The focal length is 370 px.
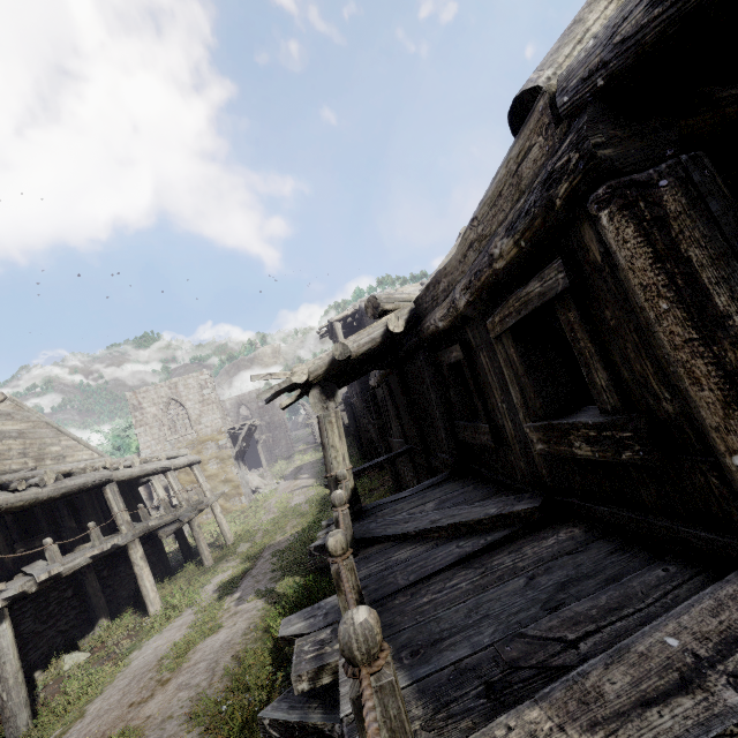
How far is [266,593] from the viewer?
9680 millimetres

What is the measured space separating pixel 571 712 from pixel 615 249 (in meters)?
2.26

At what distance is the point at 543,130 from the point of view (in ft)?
8.09

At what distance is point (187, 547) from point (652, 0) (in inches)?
917

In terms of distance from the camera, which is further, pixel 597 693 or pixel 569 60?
pixel 569 60

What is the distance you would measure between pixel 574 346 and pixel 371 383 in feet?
40.4

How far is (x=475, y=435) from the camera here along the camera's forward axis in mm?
5246

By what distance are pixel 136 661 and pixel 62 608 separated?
17.6 feet

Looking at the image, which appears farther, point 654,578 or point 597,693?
point 654,578

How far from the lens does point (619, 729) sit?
145cm

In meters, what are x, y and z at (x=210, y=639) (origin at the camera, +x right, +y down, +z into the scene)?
(-3.55, 6.06, 8.27)

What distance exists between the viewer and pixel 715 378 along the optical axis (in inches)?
67.7

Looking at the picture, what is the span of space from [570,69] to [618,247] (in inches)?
45.3

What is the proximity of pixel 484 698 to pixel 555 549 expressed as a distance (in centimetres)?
141

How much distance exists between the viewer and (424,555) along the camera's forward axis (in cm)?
372

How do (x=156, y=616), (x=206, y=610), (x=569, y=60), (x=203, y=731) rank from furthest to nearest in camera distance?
(x=156, y=616)
(x=206, y=610)
(x=203, y=731)
(x=569, y=60)

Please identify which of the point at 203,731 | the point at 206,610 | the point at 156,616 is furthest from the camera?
the point at 156,616

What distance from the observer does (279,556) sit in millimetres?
13047

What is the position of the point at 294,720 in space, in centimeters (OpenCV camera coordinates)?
(-54, 254, 266)

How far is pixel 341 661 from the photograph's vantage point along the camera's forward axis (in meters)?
2.63

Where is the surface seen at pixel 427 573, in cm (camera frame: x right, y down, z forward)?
(52, 184, 331)

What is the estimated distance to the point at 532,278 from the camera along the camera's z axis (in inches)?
122

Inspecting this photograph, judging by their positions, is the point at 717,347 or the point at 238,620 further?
the point at 238,620
